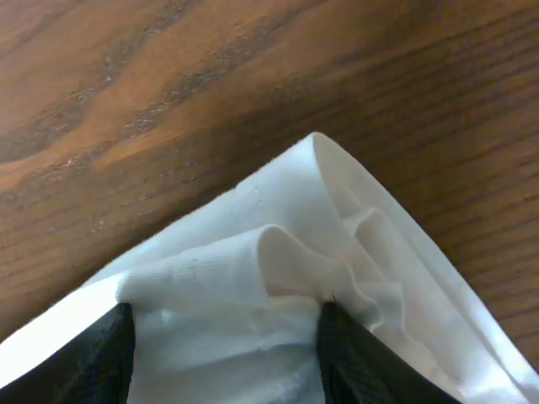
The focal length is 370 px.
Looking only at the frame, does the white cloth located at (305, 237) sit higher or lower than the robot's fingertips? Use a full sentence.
In the frame, the white cloth located at (305, 237) appears higher than the robot's fingertips.
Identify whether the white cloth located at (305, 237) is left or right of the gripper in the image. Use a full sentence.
The side of the gripper that the white cloth located at (305, 237) is on is the right.
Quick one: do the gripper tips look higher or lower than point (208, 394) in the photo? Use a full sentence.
The gripper tips are higher in the photo.
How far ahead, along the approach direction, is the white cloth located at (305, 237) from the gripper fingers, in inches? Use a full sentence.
Along where the gripper points, the separation between its tips and the white cloth located at (305, 237) is 0.4 inches.
